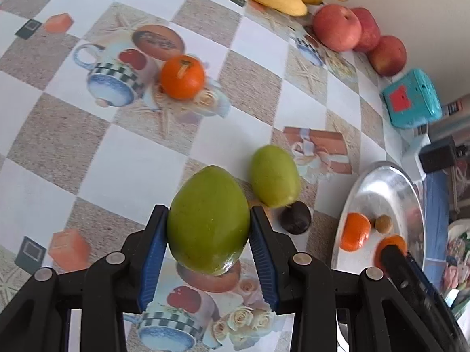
Trimming the image upward from its lower edge, which of the green mango @ [209, 218] or the orange @ [182, 74] is the first to be trimmed off? Answer in JSON.
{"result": "the green mango"}
Printing this photo line by line beginning at the top, would the green mango @ [209, 218] start printing later than the orange @ [182, 74]? Answer in JSON.
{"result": "yes"}
